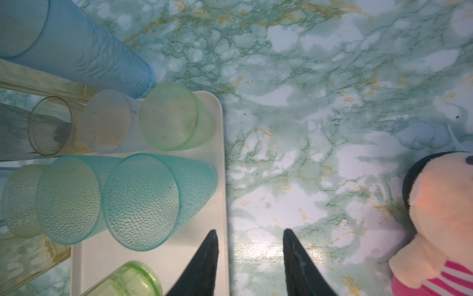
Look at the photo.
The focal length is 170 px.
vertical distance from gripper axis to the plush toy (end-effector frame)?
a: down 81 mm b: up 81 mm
a: down 81 mm
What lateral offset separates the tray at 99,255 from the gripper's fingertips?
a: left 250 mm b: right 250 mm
a: left 250 mm
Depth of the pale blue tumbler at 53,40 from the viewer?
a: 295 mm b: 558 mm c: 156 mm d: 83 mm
c: 156 mm
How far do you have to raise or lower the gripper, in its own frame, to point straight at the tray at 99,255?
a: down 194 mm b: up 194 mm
a: down 194 mm
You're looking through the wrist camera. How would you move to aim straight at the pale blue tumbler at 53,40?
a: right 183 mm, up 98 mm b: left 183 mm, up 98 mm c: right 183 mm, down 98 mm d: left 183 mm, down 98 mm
b: left 183 mm, up 98 mm
